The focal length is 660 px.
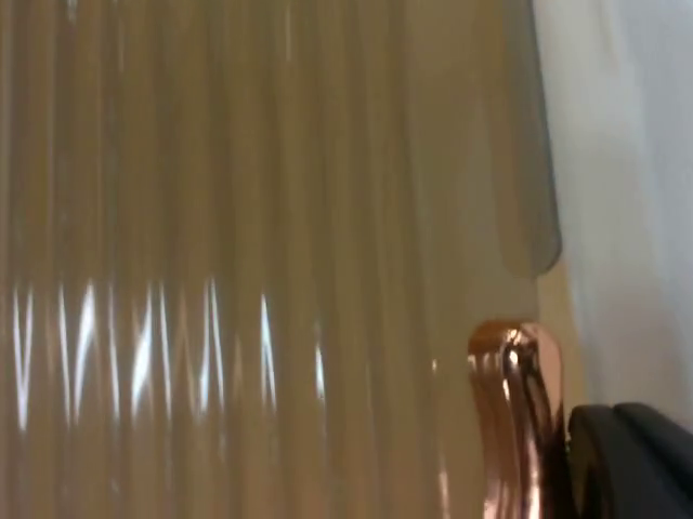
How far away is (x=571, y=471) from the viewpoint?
118mm

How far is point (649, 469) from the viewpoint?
91 mm

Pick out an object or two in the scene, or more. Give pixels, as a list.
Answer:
- copper-coloured knob [513,416]

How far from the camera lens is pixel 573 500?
116mm
